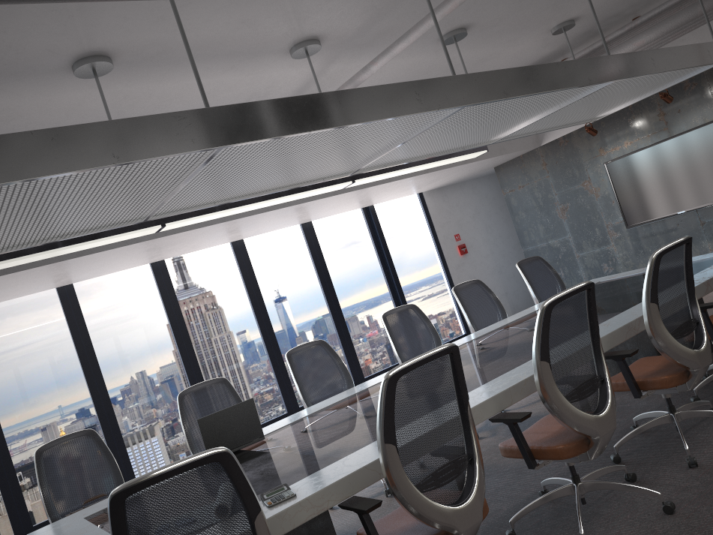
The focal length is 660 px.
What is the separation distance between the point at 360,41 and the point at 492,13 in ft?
4.22

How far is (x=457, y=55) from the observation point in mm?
6728

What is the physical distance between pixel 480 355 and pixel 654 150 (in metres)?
5.23

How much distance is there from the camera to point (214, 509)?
220 cm

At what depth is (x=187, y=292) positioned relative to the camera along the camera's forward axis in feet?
28.2

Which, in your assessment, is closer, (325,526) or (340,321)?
(325,526)

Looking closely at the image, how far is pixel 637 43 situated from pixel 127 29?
4.98 metres

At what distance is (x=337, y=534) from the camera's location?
431 cm

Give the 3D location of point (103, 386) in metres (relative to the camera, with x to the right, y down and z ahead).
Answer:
(-2.99, 1.40, 7.82)

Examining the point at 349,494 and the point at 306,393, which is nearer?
the point at 349,494

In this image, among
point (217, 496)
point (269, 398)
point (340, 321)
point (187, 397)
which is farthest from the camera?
point (340, 321)

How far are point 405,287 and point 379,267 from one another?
524 millimetres

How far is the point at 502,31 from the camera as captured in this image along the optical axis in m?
6.44

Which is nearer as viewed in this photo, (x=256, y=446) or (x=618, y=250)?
(x=256, y=446)

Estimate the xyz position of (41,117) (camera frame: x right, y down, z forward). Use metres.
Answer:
(-2.26, -1.08, 4.75)

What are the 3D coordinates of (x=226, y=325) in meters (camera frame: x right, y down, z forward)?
(-1.73, 0.76, 8.80)

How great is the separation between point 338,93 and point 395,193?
6.20 meters

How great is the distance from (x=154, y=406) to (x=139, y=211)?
15.7 ft

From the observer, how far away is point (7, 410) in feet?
23.8

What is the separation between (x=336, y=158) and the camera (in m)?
4.35

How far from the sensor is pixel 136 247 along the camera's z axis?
664cm

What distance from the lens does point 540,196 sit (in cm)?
1017

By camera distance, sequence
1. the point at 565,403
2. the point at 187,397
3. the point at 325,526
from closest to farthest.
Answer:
the point at 565,403 → the point at 325,526 → the point at 187,397
